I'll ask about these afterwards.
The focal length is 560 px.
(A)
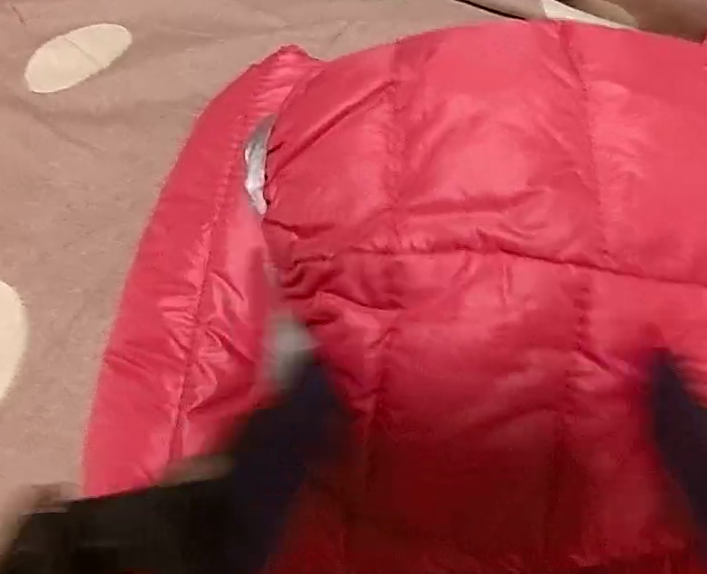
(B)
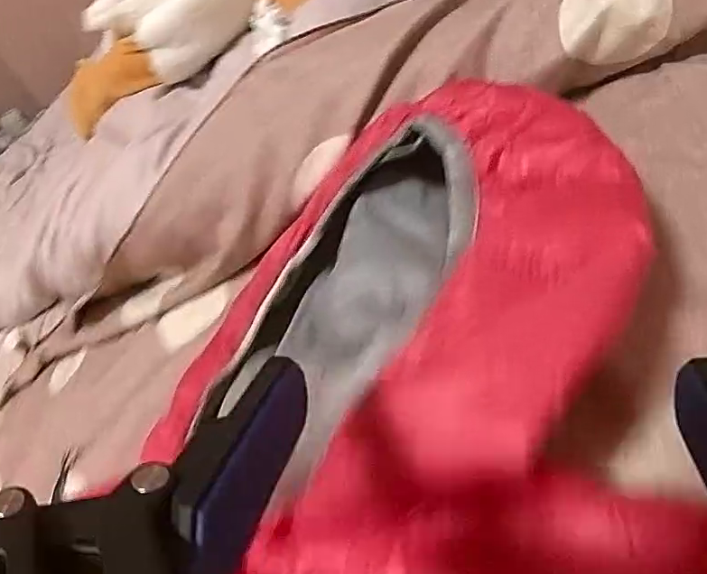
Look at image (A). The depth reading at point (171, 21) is 297 millimetres.
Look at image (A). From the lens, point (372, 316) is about 112 millimetres away.
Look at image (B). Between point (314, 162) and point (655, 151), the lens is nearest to point (655, 151).
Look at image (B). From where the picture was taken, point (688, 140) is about 214 millimetres away.
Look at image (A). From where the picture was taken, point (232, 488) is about 78 millimetres away.
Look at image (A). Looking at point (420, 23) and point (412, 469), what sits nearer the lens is point (412, 469).
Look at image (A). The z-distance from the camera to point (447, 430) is 107 millimetres.
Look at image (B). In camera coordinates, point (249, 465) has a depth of 91 millimetres.
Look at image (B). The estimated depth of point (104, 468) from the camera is 342 millimetres.
